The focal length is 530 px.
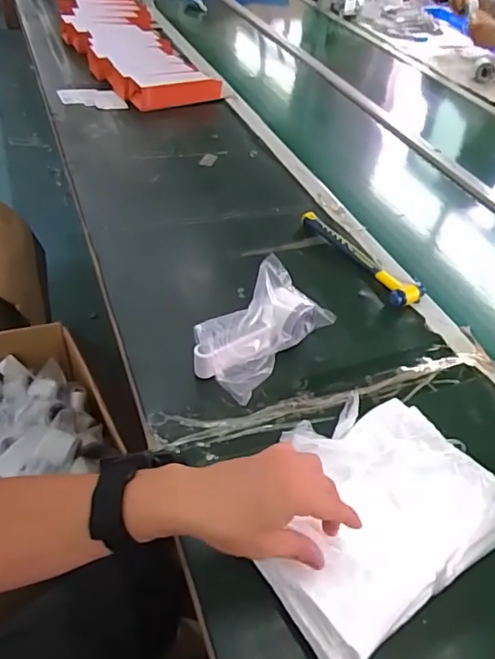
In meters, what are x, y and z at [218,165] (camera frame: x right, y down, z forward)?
(-0.056, -0.319, 1.028)

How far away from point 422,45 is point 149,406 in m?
1.763

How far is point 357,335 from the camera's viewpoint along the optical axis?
2.297ft

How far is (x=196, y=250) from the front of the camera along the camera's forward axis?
82.6 cm

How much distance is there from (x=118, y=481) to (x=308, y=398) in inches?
10.87

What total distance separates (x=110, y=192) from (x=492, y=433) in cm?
71.2

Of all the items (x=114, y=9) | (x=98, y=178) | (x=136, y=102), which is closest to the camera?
(x=98, y=178)

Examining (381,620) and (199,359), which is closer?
(381,620)

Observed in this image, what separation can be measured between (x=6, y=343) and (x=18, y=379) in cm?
7.7

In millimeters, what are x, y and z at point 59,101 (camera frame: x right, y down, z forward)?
(-411, -500, 1167)

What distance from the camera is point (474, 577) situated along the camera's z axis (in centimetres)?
46.3

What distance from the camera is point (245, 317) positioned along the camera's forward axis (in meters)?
0.621

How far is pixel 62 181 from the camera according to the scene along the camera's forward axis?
233.7cm

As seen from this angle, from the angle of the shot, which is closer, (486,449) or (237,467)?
(237,467)

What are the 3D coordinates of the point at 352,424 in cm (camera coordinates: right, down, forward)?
(10.5, 9.5, 52.4)

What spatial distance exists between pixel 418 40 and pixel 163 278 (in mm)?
1612

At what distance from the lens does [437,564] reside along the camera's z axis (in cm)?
43.8

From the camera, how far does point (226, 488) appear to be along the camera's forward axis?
0.379 metres

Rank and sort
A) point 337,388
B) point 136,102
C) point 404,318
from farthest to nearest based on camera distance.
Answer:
point 136,102, point 404,318, point 337,388

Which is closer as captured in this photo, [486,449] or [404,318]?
[486,449]

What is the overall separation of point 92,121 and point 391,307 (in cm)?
76.2

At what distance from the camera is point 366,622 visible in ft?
1.301

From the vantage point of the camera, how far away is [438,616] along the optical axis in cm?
44.0
